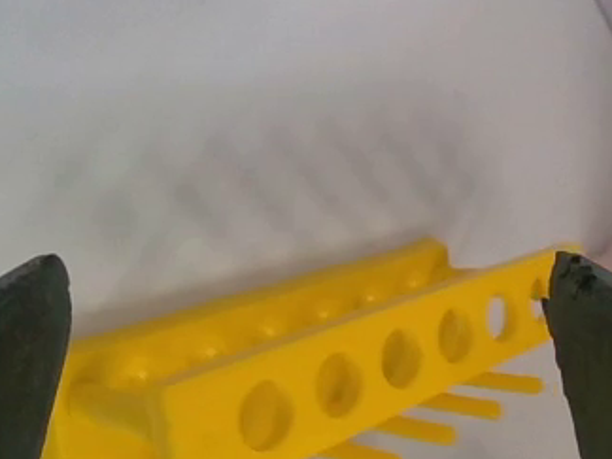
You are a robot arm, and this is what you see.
Q: Please verify whether the lens is less than 99 cm from the point at column 484, row 176. Yes or no?
A: yes
Q: Please verify whether the lens is less than 80 cm from the point at column 136, row 174. Yes or no?
A: yes
Q: Please verify whether the lens is less than 12 cm from the point at column 203, row 371. Yes or no?
A: no
Q: Please verify whether the lens is less than 30 cm from the point at column 288, row 276. Yes or no?
A: no
Q: Please verify whether the lens is less than 60 cm from the point at column 448, row 133. Yes or no?
A: yes
Q: Please verify whether the lens is less than 100 cm from the point at column 522, row 369. Yes or no?
A: yes
Q: What is the distance between the camera and the point at column 499, row 458 in centimeters? A rough figure will do.
A: 49 cm
